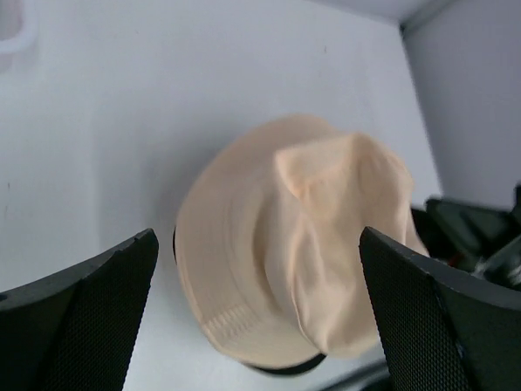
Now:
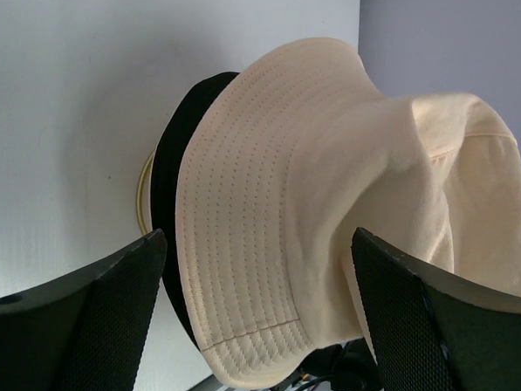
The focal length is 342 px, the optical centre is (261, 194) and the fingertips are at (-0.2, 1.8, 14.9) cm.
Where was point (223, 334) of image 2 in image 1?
[208, 315]
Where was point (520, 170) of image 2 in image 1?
[394, 176]
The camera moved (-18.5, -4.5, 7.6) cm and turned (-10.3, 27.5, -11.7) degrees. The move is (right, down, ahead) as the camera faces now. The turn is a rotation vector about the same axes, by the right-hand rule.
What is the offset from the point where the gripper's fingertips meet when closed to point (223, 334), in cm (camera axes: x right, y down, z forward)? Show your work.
Match in image 1: (208, 315)
Lens distortion: small
Without the rotation = (208, 315) rotated by (10.3, -27.5, 11.7) degrees = (-5, 234)
Parallax in x = -5 − 223 = -228 px
Pixels from centre = -5 − 261 = -266 px
Depth = (focal length × move right − pixels from centre × move ahead) ÷ parallax = (342 × (-18.5) − (-266) × 7.6) ÷ (-228) = (-6327 − (-2021.6)) ÷ (-228) = -4305.4 ÷ (-228) = 18.9 cm
Right of the camera = (x − centre x) × depth ÷ focal length = (223 − 261) × 18.9 ÷ 342 = -2.1 cm
Down from the camera = (y − centre y) × depth ÷ focal length = (334 − 194) × 18.9 ÷ 342 = 7.7 cm
From the fingertips = (right, down, depth) − fingertips = (-2.1, 7.7, 18.9) − (-0.2, 1.8, 14.9) = (-1.9, 5.9, 4.0) cm
Between the fingers? no
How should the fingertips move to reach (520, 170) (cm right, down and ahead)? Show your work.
Match in image 1: (394, 176)
Lens distortion: small
Without the rotation = (394, 176) rotated by (10.3, -27.5, 11.7) degrees = (232, 126)
Parallax in x = 232 − 520 = -288 px
Pixels from centre = 232 − 261 = -29 px
Depth = (focal length × move right − pixels from centre × move ahead) ÷ parallax = (342 × (-18.5) − (-29) × 7.6) ÷ (-288) = (-6327 − (-220.4)) ÷ (-288) = -6106.6 ÷ (-288) = 21.2 cm
Right of the camera ≈ 16.3 cm
Down from the camera ≈ -1.5 cm
From the fingertips = (right, down, depth) − fingertips = (16.3, -1.5, 21.2) − (-0.2, 1.8, 14.9) = (16.5, -3.3, 6.3) cm
Between the fingers? no
